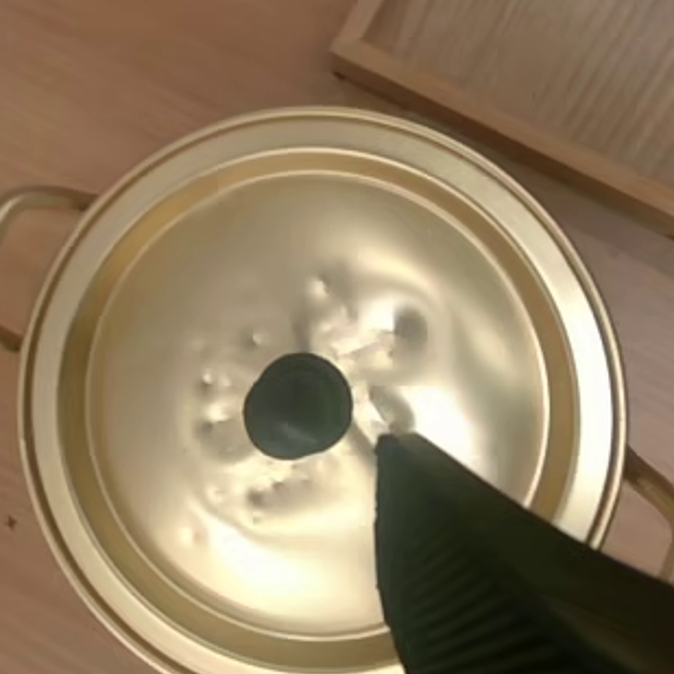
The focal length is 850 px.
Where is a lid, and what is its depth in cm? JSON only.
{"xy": [313, 280], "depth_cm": 24.3}
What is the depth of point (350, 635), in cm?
23.9
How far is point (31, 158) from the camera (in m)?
0.342
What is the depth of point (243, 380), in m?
0.243
